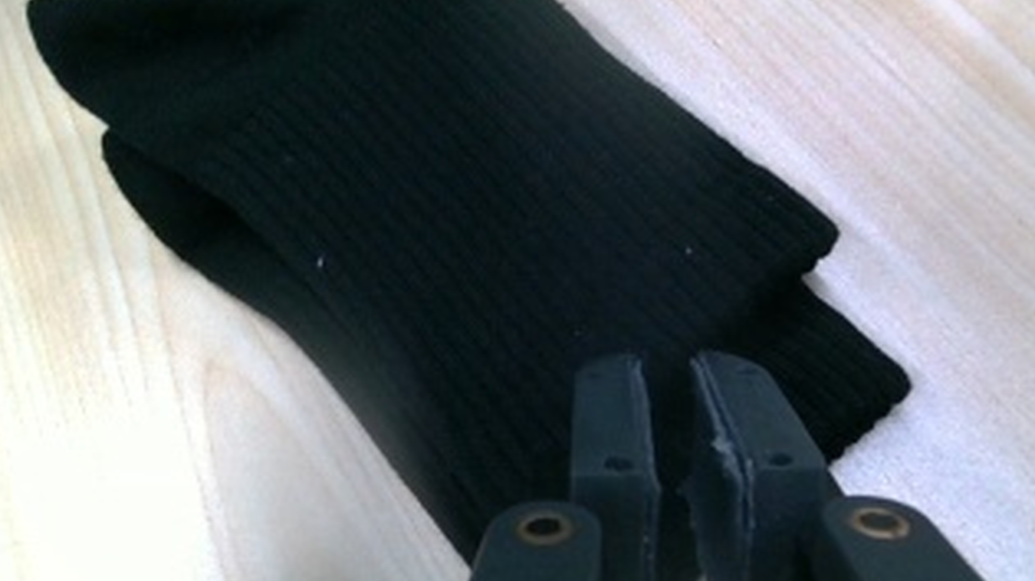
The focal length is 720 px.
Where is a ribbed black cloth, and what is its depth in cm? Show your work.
Position in the image: (392, 152)
Endpoints: (310, 349), (614, 59)
Size in the image = sqrt((614 - 310)**2 + (349 - 59)**2) = 420 px
Physical size ~ 7.8 cm
Distance from the camera = focal length * physical size / size in the image = 720 * 7.8 / 420 = 13.4 cm
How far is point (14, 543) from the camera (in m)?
0.14
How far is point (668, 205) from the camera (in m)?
0.12
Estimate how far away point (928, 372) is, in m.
0.12
